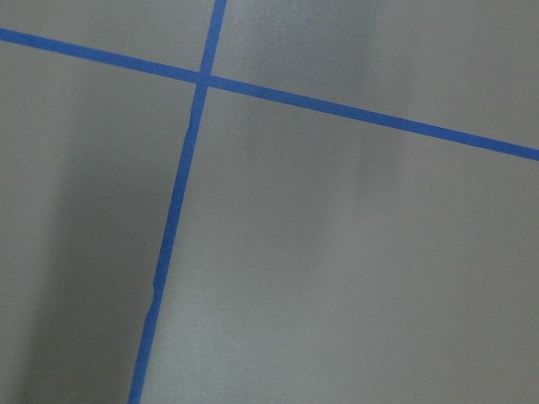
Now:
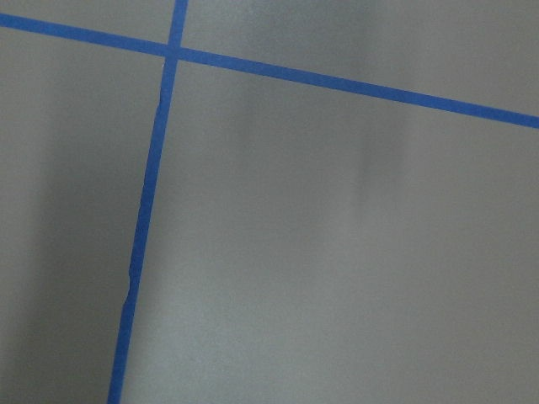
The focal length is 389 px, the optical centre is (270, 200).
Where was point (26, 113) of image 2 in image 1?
[64, 130]
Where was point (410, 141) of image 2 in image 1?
[420, 169]
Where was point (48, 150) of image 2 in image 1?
[83, 165]
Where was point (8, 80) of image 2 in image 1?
[48, 99]
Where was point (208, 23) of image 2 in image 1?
[237, 54]
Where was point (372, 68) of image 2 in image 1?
[387, 100]
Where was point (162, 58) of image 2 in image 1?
[194, 84]
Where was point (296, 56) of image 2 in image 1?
[317, 87]
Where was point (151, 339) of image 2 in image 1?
[170, 348]
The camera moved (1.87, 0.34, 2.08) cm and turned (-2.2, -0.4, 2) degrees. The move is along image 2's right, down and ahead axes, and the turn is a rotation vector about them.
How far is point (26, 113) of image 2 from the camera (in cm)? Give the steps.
In image 1: (64, 130)
Lens distortion: small
Corrected for the turn = (64, 130) rotated by (2.2, 0.4, -2) degrees = (63, 122)
Shift in x = 63 - 26 = 37 px
Pixels from centre = 63 - 270 = -207 px
Depth = (focal length * move right - pixels from centre * move ahead) / shift = (389 * 1.87 - (-207) * 2.08) / 37 = (727.43 - (-430.56)) / 37 = 1157.99 / 37 = 31.3 cm
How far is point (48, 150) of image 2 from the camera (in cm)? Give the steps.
In image 1: (83, 165)
Lens distortion: small
Corrected for the turn = (83, 165) rotated by (2.2, 0.4, -2) degrees = (84, 157)
Shift in x = 84 - 48 = 36 px
Pixels from centre = 84 - 270 = -186 px
Depth = (focal length * move right - pixels from centre * move ahead) / shift = (389 * 1.87 - (-186) * 2.08) / 36 = (727.43 - (-386.88)) / 36 = 1114.31 / 36 = 31.0 cm
